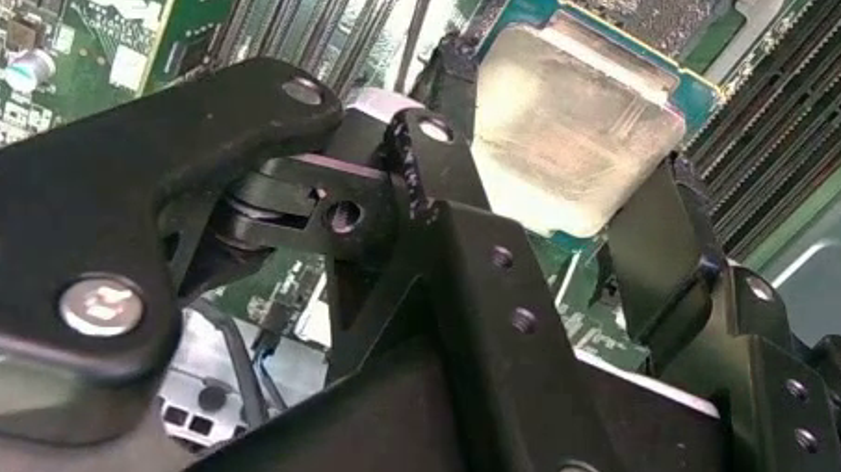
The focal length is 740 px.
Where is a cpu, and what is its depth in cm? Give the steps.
Pixel: (578, 110)
Opposite edges: (477, 73), (649, 173)
Span in pixels = sqrt((649 - 477)^2 + (173 - 73)^2) = 199 px
Real span: about 4.1 cm
Depth = focal length * real span / span in pixels = 740 * 4.1 / 199 = 15.2 cm
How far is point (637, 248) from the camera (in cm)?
14.6
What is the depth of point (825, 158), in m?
0.202
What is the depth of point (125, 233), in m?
0.068
